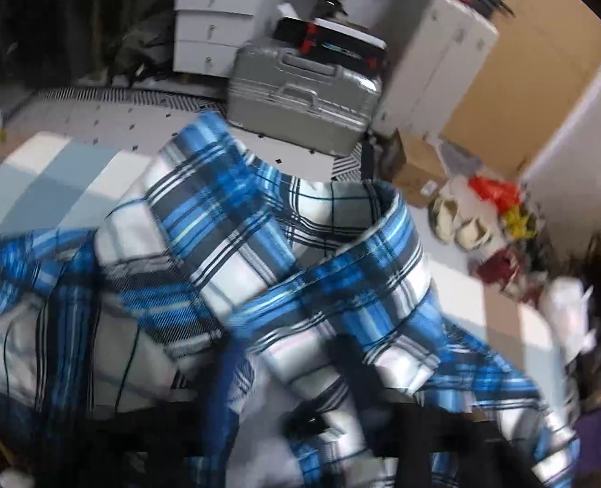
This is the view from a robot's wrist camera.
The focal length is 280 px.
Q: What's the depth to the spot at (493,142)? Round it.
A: about 52 in
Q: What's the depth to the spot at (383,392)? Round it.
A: about 3 in
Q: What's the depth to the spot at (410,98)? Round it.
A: about 33 in
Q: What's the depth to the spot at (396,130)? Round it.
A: about 36 in
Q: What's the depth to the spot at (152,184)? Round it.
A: about 4 in
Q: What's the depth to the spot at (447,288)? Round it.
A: about 7 in
